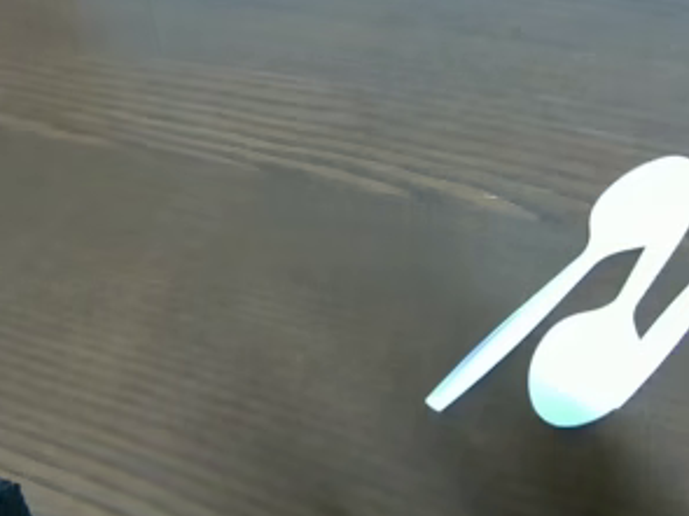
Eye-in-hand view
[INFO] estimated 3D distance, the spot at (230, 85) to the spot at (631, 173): 22.5 cm
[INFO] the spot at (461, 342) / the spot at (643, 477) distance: 8.4 cm
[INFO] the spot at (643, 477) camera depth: 26.1 cm
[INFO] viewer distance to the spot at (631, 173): 34.7 cm
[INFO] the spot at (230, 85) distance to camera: 43.5 cm
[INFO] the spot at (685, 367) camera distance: 28.9 cm
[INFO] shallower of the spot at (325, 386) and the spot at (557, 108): the spot at (325, 386)
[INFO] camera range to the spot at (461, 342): 30.5 cm
